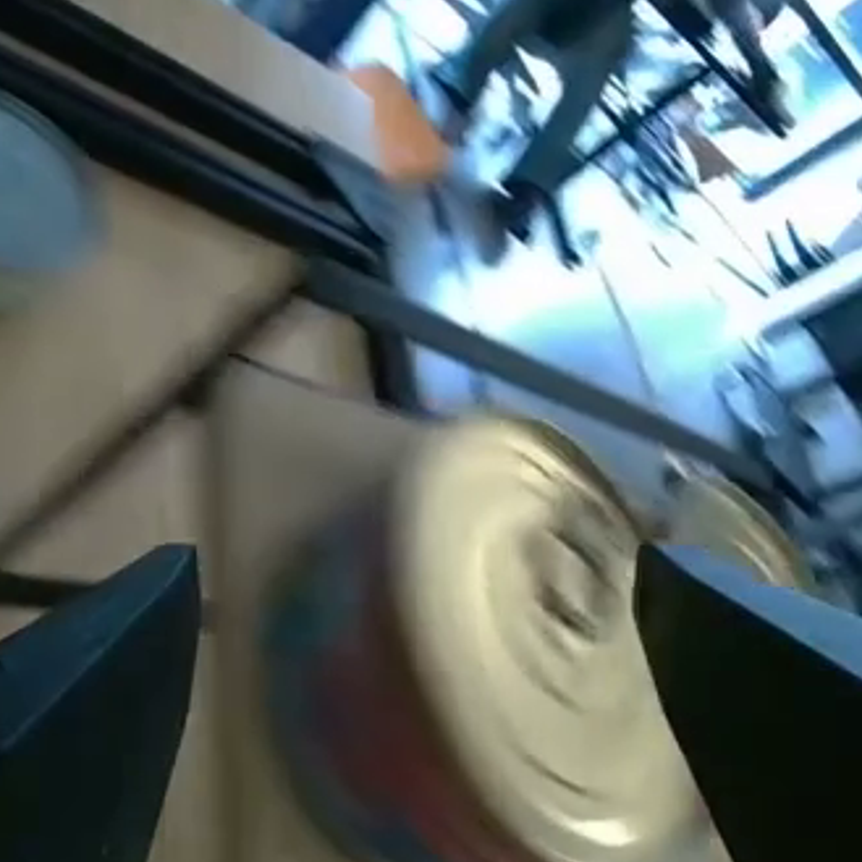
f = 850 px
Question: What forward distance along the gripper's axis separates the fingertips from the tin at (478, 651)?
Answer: 2.2 centimeters.

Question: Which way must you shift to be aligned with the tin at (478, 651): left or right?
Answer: Right.

